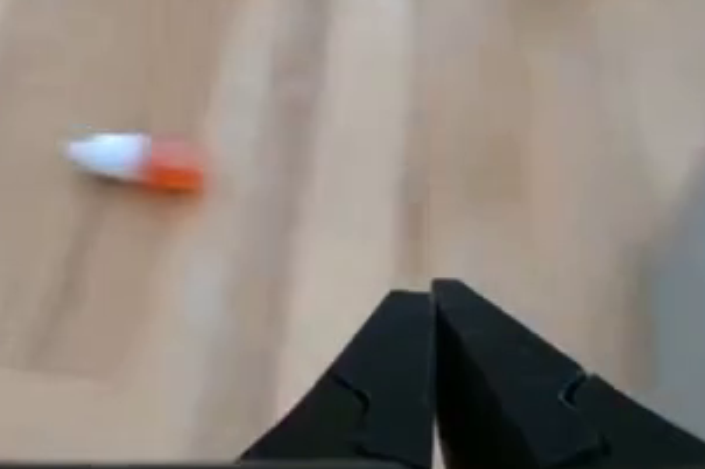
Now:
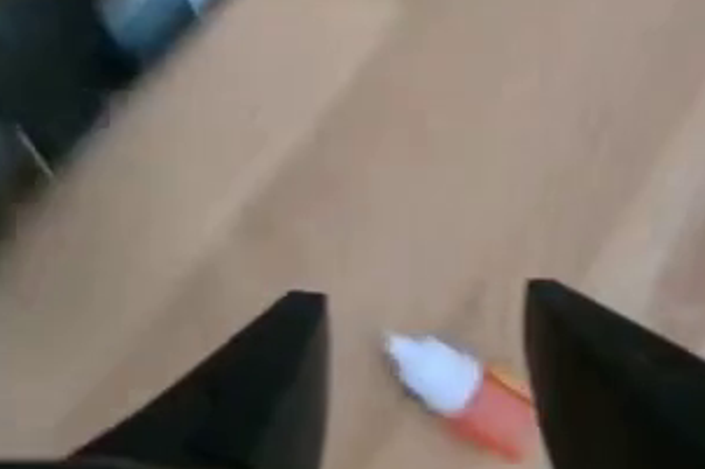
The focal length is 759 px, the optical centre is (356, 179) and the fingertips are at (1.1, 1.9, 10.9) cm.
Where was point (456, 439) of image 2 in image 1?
[151, 196]
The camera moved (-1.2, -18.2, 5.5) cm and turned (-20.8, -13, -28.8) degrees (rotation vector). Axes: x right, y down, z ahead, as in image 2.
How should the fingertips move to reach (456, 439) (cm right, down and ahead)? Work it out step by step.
Match in image 1: (151, 196)
Lens distortion: small
Corrected for the turn = (151, 196) rotated by (20.8, 13, 28.8) degrees = (403, -140)
Shift in y = -140 - 439 = -579 px
Pixels from centre = -140 - 179 = -319 px
Depth = (focal length * move down - pixels from centre * move ahead) / shift = (759 * (-18.2) - (-319) * 5.5) / (-579) = (-13813.8 - (-1754.5)) / (-579) = -12059.3 / (-579) = 20.8 cm
Right of the camera = (x - centre x) * depth / focal length = (456 - 356) * 20.8 / 759 = 2.7 cm
Down from the camera = (y - centre y) * depth / focal length = (439 - 179) * 20.8 / 759 = 7.1 cm
From the fingertips = (right, down, depth) - fingertips = (2.7, 7.1, 20.8) - (1.1, 1.9, 10.9) = (1.6, 5.2, 9.9) cm
Would closing now pinch that exact spot? no
